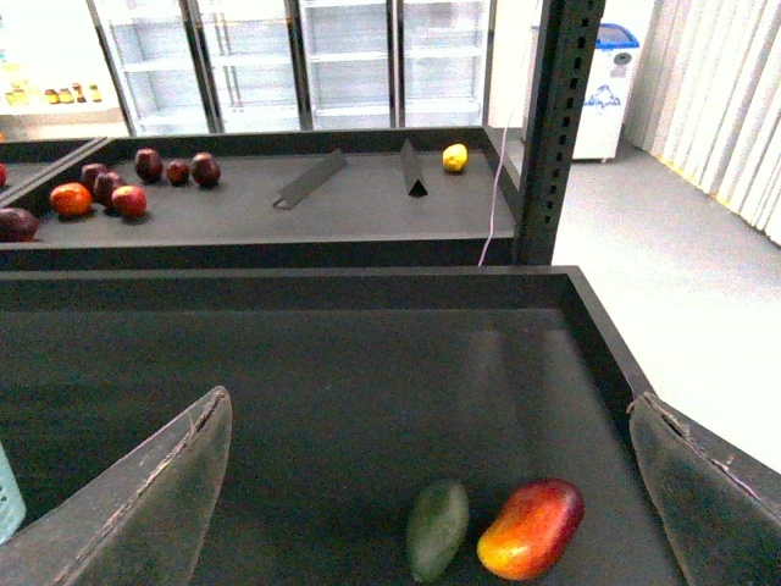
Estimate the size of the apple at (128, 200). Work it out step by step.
Physical size: about 7.5 cm
Opposite edges: (128, 186), (128, 217)
Size in pixels = 217 - 186 = 31 px
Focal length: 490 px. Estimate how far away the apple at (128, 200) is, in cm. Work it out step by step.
Depth = focal length * physical size / size in pixels = 490 * 7.5 / 31 = 118.5 cm
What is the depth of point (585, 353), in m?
0.709
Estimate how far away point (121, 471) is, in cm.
7.3
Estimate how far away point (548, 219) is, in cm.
77.3
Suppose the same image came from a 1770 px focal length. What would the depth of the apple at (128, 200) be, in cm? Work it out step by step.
Depth = focal length * physical size / size in pixels = 1770 * 7.5 / 31 = 428.2 cm
